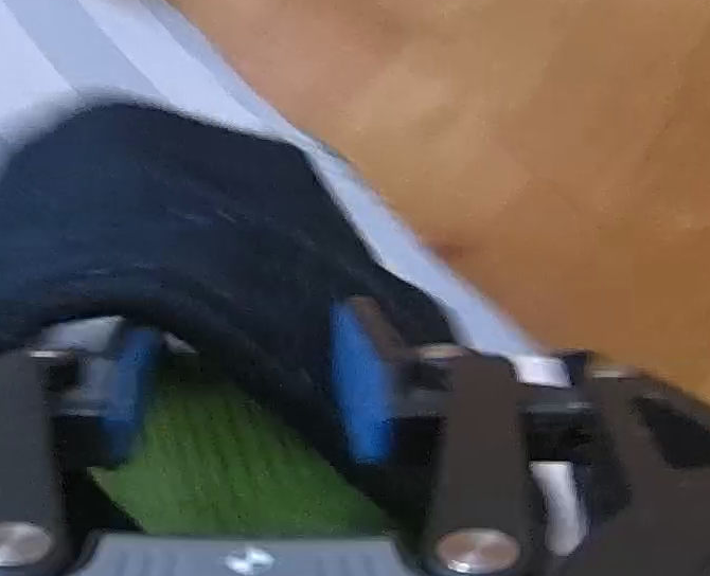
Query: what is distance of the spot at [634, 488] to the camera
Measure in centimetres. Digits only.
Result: 6.9
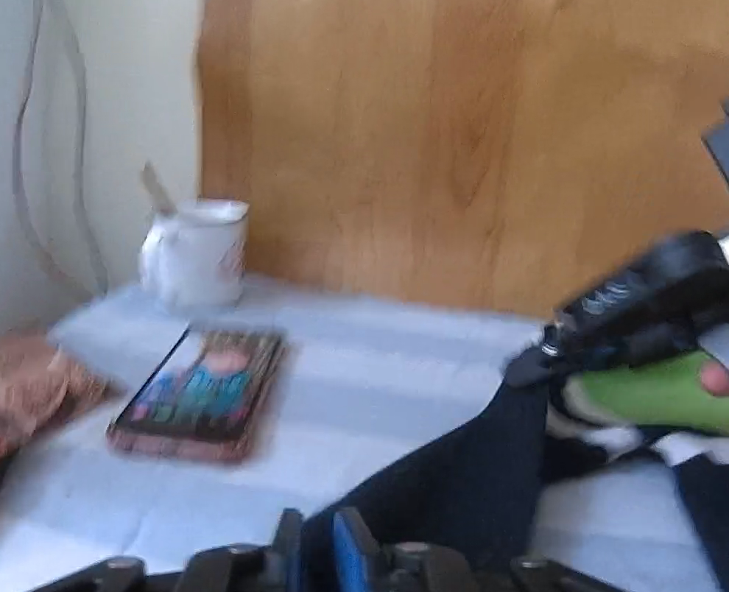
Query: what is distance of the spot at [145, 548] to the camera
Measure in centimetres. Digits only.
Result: 20.2
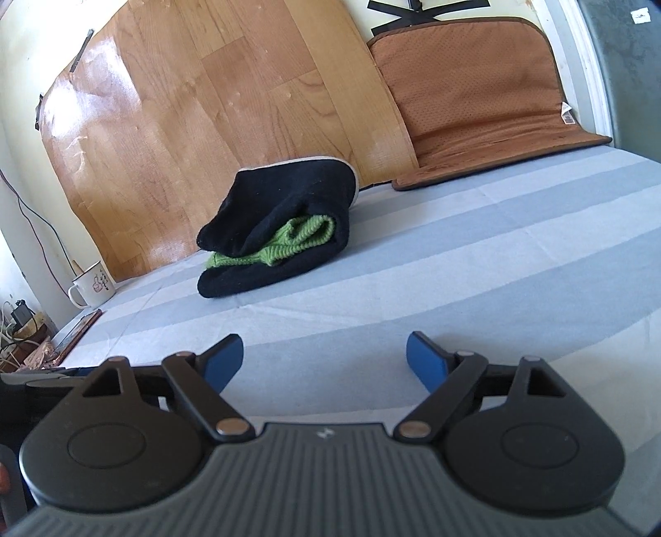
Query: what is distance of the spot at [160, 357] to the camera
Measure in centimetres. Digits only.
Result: 25.3
